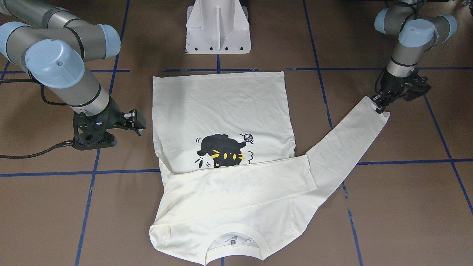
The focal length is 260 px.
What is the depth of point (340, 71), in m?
1.021
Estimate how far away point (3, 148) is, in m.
0.826
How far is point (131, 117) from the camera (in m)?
0.620
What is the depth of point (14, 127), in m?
0.855
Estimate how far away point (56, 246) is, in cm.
72.1
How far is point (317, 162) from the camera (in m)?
0.854
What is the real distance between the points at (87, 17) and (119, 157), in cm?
66.9
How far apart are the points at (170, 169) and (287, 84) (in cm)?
53.6
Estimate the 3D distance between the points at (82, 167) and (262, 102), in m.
0.640
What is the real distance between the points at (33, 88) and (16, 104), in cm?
7.5
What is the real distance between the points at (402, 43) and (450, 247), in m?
0.621
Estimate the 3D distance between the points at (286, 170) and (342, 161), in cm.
20.3
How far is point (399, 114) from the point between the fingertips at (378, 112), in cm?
8.7
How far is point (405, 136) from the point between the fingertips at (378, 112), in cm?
12.4
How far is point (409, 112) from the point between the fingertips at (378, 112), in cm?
12.8
